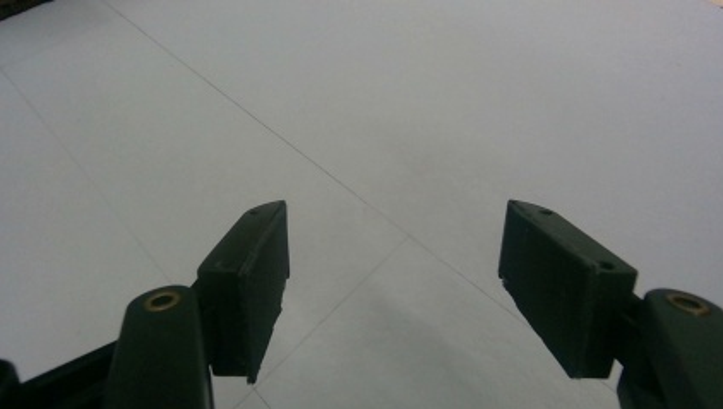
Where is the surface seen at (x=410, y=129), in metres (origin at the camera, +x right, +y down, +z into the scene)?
(0.029, -0.044, 0.219)

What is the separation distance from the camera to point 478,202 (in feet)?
0.618

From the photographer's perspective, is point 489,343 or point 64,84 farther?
point 64,84

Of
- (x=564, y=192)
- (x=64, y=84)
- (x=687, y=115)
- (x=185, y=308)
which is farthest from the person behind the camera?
(x=64, y=84)

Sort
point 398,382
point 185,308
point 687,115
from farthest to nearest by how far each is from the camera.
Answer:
1. point 687,115
2. point 398,382
3. point 185,308

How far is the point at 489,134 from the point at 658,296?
6.29 inches

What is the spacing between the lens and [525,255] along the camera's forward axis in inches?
3.49

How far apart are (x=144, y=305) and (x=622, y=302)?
0.086 meters

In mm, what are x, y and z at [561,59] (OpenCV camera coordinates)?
(134, -98, 248)

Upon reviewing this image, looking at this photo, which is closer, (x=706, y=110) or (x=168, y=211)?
(x=168, y=211)

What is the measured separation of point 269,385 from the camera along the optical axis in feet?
0.479

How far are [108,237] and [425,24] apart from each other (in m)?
0.249

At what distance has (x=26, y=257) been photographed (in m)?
0.182

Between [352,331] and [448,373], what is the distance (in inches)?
1.63

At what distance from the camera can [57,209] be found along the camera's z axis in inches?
7.74

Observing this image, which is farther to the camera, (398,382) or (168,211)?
(168,211)

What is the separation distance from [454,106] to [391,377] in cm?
15.8

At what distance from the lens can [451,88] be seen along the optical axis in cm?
23.7

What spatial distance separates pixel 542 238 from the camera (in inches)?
3.23

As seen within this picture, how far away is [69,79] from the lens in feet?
0.841

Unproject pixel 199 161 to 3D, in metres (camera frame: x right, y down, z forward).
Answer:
(-0.092, -0.024, 0.211)

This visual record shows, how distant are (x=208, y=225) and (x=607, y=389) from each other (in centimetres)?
18.7

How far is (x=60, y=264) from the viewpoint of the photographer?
7.04 inches
